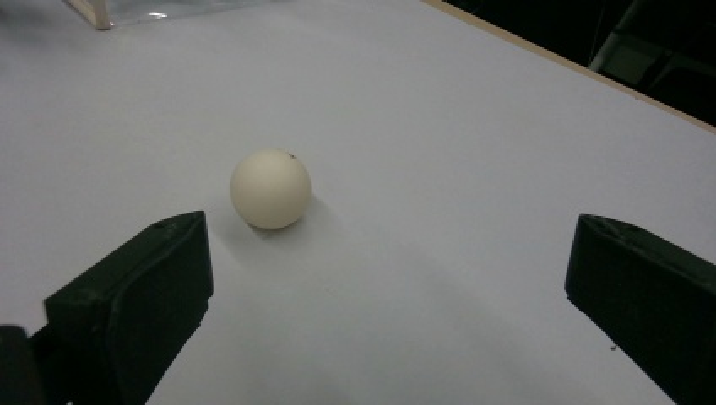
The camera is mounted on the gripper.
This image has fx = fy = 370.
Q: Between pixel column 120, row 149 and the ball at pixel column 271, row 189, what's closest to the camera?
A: The ball at pixel column 271, row 189 is closer to the camera.
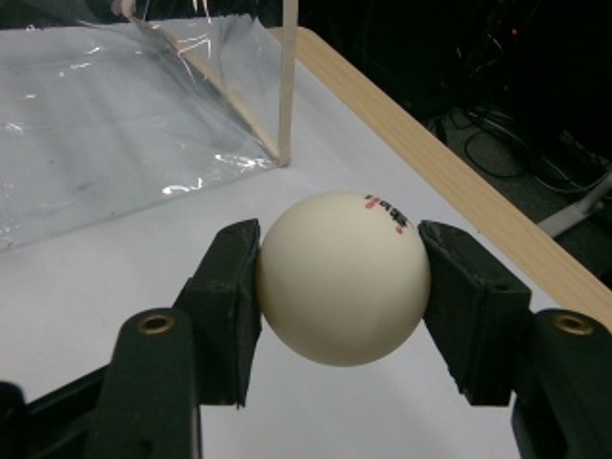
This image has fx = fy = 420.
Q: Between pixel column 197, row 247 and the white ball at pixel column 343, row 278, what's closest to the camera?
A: The white ball at pixel column 343, row 278 is closer to the camera.
